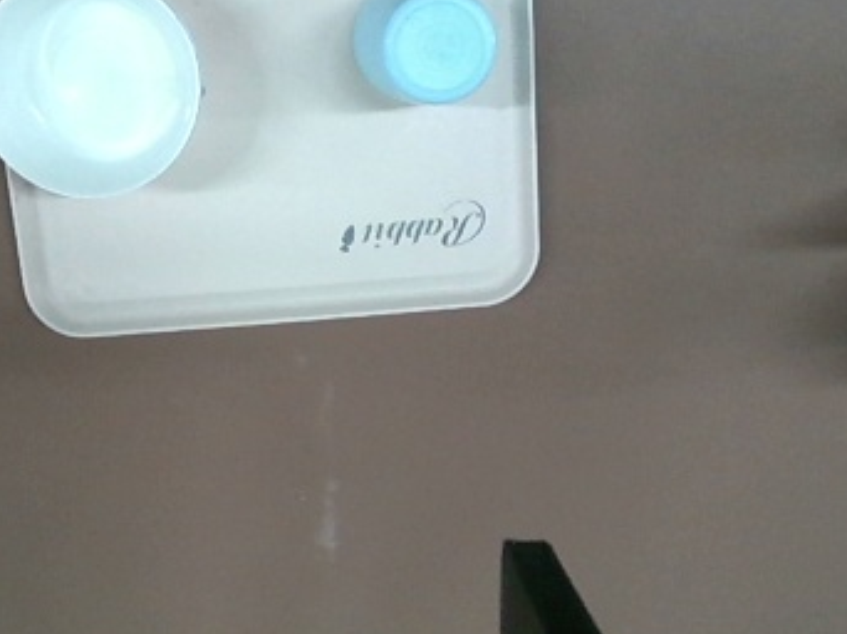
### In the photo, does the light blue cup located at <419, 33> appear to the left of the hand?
no

